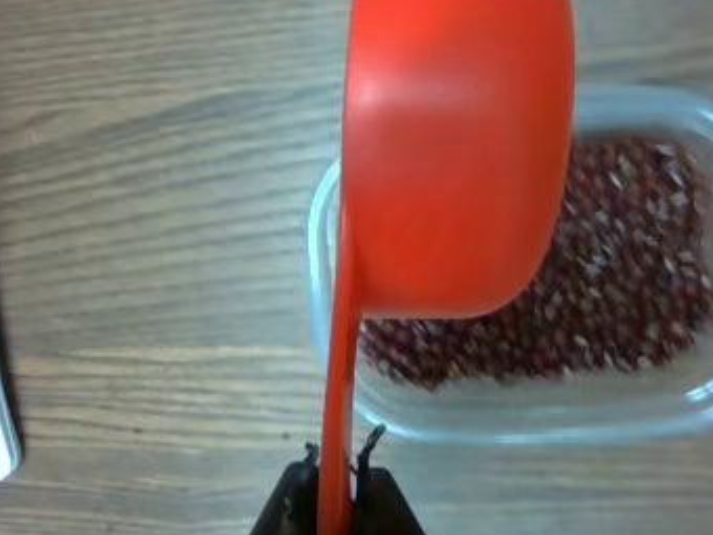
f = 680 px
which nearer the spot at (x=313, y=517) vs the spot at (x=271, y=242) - the spot at (x=313, y=517)
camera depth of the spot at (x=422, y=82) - 8.9 centimetres
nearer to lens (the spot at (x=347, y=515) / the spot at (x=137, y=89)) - the spot at (x=347, y=515)
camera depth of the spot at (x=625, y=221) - 26.4 centimetres
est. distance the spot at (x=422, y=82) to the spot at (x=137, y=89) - 26.0 centimetres
